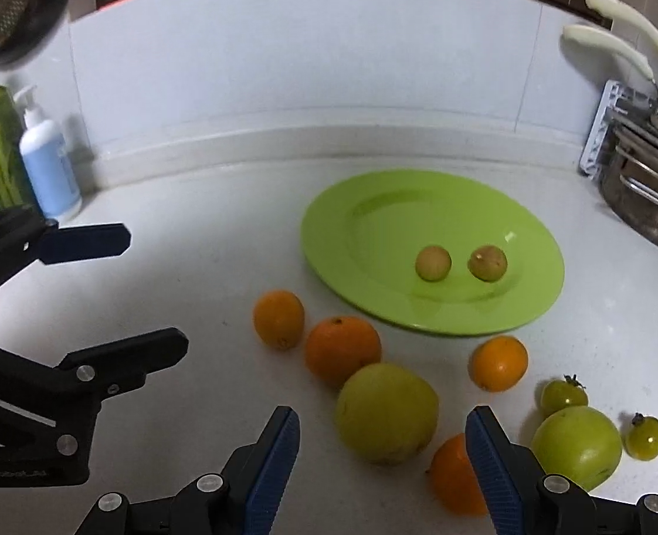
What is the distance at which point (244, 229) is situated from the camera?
0.328 metres

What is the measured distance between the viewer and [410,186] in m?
0.354

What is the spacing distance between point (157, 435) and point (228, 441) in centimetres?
4.6

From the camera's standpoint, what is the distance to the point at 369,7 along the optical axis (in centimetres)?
33.7

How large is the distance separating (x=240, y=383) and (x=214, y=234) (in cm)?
16.3

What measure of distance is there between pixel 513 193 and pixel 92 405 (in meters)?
0.437

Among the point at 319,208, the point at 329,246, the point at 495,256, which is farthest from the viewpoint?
the point at 319,208

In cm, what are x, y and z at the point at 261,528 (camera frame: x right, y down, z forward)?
(-1.8, 6.0, 6.8)

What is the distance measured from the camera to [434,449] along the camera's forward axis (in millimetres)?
167

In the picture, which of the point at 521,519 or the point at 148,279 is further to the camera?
the point at 148,279

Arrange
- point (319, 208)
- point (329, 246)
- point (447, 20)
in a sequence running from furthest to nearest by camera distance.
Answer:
1. point (447, 20)
2. point (319, 208)
3. point (329, 246)

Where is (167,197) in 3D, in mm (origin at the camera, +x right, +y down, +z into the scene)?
(-191, -86, 391)

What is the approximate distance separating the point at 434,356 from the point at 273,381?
10.1 centimetres

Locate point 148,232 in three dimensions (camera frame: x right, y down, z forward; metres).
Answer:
(-0.186, -0.040, 0.337)

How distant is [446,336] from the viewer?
226 mm

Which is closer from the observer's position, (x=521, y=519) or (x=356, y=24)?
(x=521, y=519)

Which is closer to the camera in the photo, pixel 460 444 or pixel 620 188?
pixel 460 444

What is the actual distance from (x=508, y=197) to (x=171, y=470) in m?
0.365

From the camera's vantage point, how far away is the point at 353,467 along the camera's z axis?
163 mm

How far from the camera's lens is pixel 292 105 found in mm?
415

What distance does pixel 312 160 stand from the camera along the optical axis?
443 millimetres

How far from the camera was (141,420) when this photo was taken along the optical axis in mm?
184

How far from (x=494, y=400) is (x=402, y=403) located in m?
0.079
